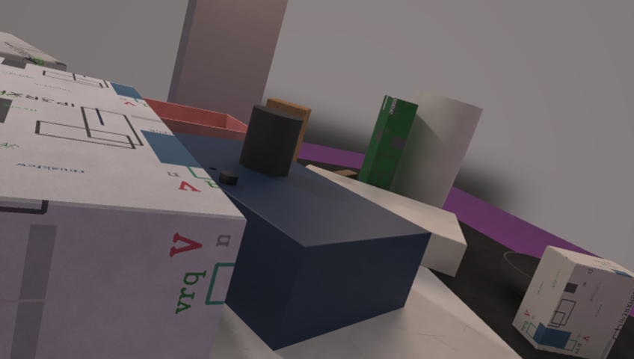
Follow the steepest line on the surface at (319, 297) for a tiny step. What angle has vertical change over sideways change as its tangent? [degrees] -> 90
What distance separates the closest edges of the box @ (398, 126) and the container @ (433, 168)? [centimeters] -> 1.6
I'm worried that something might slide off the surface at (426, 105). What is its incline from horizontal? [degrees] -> 90
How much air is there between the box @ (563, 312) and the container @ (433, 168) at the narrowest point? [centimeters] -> 29.4
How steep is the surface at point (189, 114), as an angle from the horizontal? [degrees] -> 90
